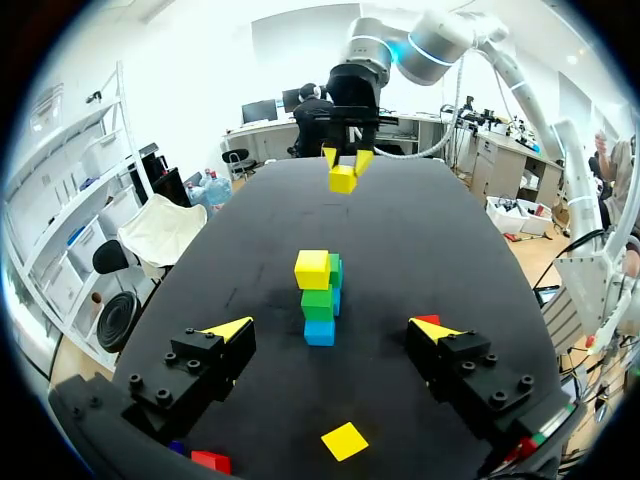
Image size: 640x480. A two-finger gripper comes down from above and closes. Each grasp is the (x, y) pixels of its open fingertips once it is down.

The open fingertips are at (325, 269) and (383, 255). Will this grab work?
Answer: No

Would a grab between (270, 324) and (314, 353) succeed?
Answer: No

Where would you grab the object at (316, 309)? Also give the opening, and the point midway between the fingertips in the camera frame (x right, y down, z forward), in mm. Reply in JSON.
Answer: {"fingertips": [[283, 294], [348, 286]], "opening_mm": 70, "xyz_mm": [-15, 49, 220]}

